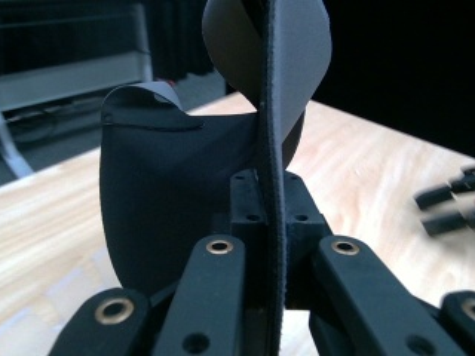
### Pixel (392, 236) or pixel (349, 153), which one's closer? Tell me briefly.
Going with pixel (392, 236).

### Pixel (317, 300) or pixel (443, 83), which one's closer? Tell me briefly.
Going with pixel (317, 300).

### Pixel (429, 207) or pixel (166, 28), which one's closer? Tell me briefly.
Going with pixel (429, 207).

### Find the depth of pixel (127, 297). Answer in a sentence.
It's 2.3 inches away.

